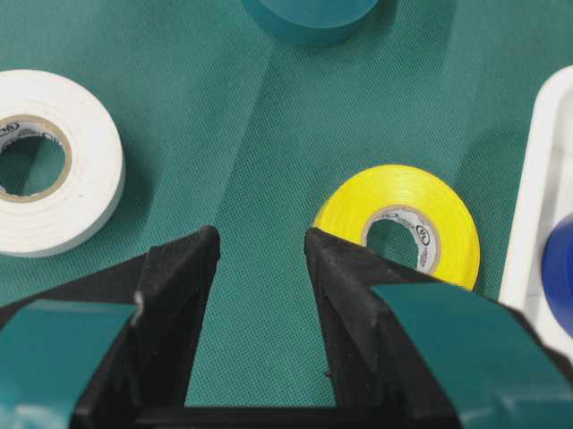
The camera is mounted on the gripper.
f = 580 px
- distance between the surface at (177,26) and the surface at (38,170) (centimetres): 9.3
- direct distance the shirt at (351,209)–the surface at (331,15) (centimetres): no shirt visible
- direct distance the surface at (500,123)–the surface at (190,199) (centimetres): 16.2
